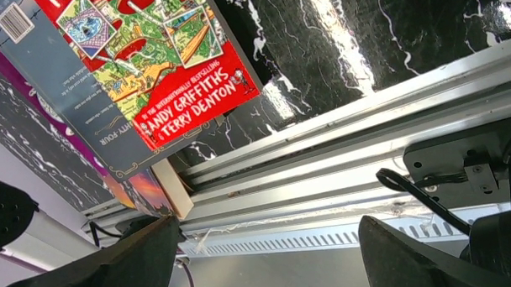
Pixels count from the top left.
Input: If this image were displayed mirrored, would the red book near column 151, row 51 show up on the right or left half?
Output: Right
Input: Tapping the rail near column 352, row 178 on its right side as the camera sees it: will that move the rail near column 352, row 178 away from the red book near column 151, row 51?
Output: No
